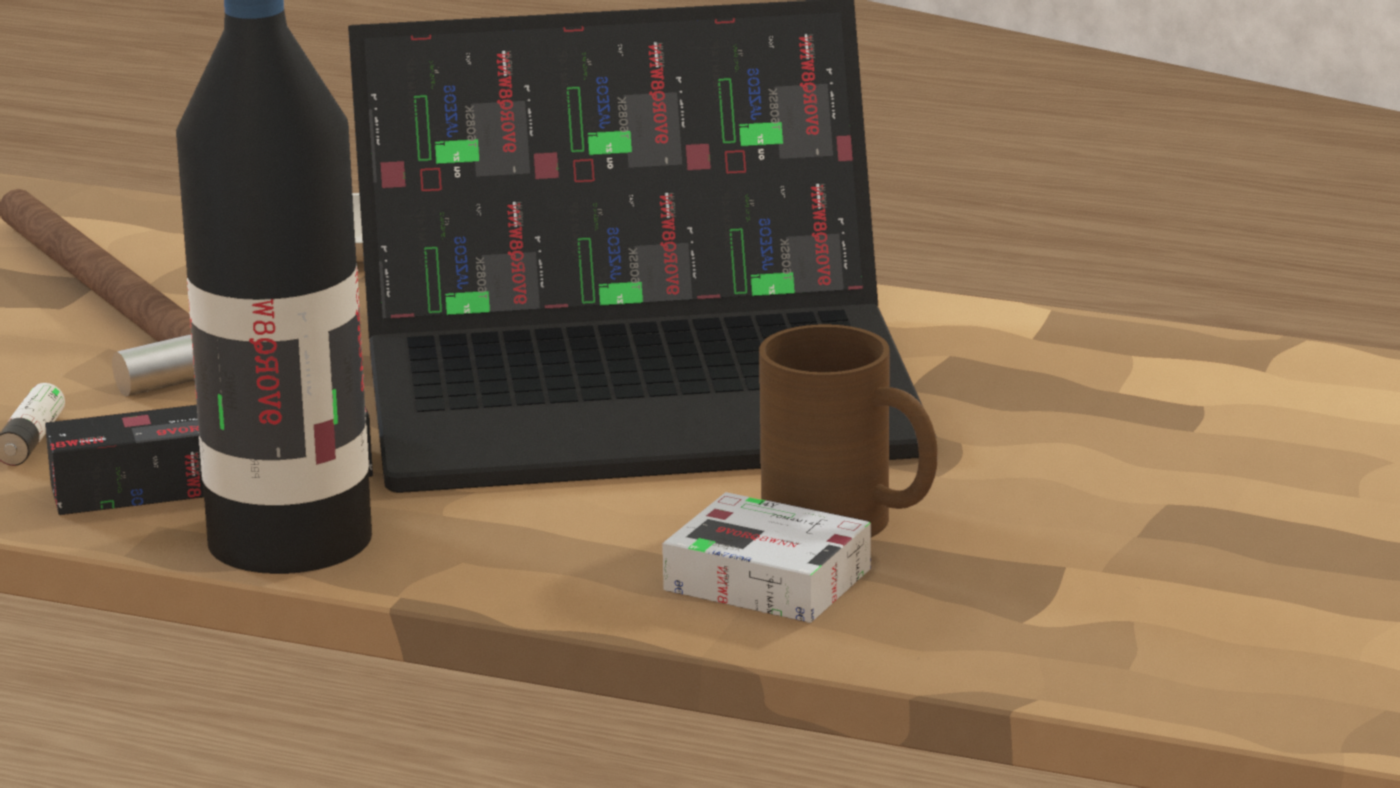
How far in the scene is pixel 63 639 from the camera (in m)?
3.622

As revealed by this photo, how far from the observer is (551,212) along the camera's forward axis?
226.5cm

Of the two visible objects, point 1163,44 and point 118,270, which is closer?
point 118,270

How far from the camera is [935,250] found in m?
4.531

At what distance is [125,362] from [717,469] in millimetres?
363

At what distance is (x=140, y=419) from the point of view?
6.797 feet

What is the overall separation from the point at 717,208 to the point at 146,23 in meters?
3.270

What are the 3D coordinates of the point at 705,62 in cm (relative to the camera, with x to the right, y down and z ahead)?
(0.3, -20.1, 228.4)

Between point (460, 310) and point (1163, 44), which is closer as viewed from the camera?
point (460, 310)

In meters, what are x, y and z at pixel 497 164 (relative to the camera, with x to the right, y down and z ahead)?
(-0.122, -0.138, 2.265)

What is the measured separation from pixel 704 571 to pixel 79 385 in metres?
0.472

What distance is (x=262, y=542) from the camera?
77.63 inches

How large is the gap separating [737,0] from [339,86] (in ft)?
2.147

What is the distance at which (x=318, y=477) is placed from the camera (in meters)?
1.962

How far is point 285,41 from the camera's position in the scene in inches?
74.75

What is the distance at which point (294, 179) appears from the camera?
6.220ft

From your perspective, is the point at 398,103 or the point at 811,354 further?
the point at 398,103
